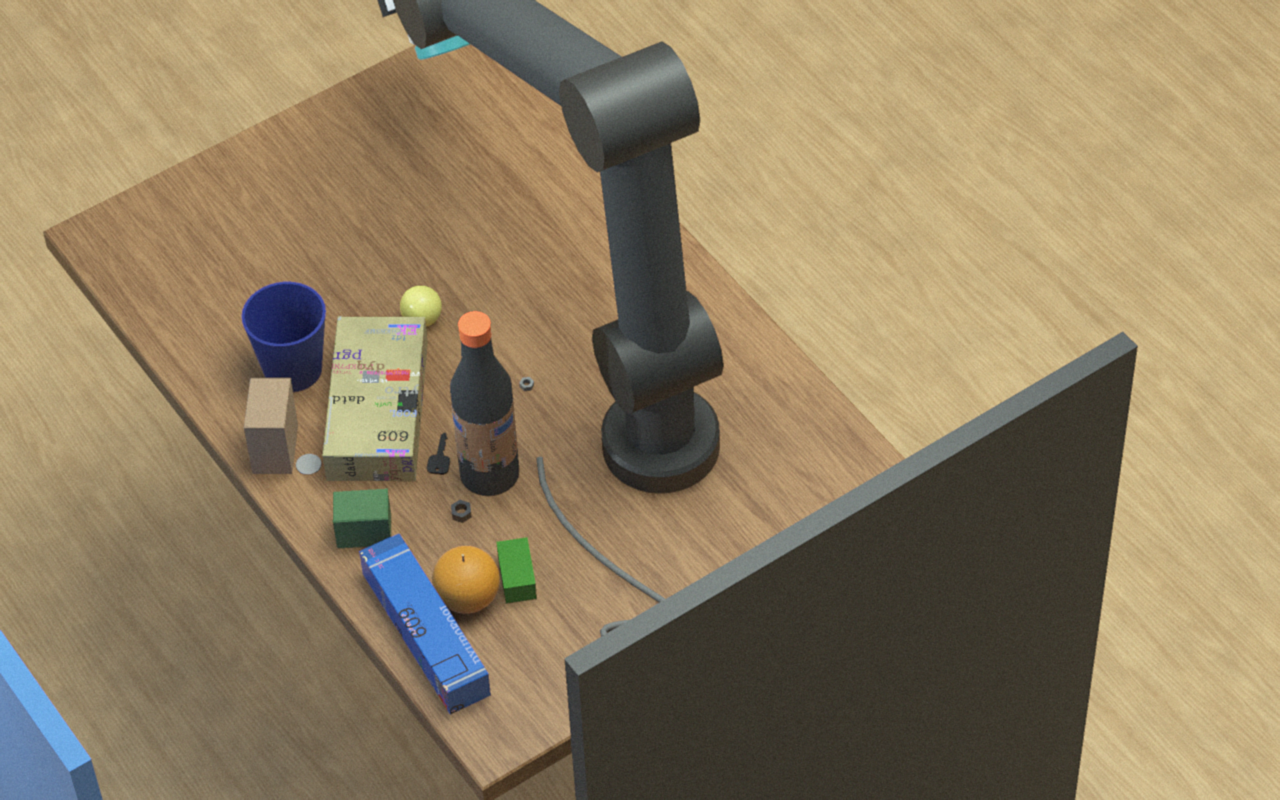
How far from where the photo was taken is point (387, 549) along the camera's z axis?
326.2 centimetres

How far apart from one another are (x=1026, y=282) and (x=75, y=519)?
1.25 meters

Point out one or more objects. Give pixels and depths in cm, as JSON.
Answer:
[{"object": "ball", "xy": [421, 304], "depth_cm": 345.4}, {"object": "block", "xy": [361, 517], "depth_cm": 327.8}]

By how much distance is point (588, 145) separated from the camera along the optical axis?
9.946ft

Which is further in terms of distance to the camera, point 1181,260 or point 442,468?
point 1181,260

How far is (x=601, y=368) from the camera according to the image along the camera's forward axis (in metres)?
3.28

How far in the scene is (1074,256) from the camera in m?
4.38

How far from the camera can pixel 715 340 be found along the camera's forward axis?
127.18 inches

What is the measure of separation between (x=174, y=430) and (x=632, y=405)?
116.5 centimetres

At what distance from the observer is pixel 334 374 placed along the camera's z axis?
3396 mm

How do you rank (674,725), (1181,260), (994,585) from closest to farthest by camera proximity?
1. (674,725)
2. (994,585)
3. (1181,260)

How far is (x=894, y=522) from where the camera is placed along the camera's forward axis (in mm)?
2817

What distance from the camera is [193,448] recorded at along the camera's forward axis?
422.2cm

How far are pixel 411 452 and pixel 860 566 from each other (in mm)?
652

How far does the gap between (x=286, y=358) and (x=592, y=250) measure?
36.5 centimetres

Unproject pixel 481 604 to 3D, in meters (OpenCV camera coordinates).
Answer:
(-0.152, 0.196, 3.231)

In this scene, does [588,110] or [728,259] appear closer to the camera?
[588,110]

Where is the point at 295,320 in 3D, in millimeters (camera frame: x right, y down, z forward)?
(-351, -81, 3443)
